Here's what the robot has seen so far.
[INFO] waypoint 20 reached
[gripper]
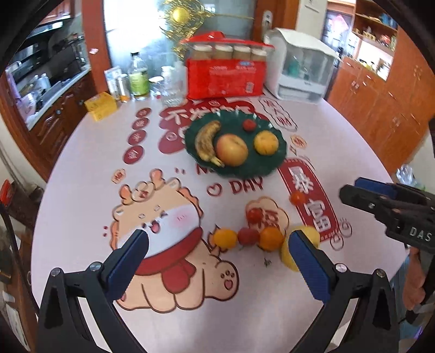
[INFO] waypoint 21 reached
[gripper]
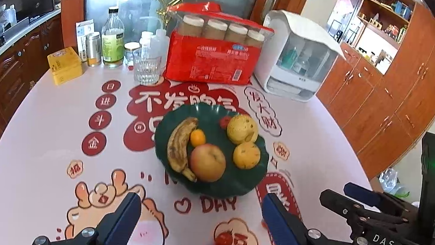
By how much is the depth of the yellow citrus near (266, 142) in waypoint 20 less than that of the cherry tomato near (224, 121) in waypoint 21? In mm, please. 78
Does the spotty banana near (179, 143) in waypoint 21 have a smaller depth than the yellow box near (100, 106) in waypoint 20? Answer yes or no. yes
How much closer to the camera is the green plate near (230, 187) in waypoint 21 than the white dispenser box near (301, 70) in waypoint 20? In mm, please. 134
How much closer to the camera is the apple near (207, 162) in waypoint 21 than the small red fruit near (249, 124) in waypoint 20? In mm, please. 101
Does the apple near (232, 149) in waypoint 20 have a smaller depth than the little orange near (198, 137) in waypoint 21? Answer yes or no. yes
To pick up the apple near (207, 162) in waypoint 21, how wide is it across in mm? 61
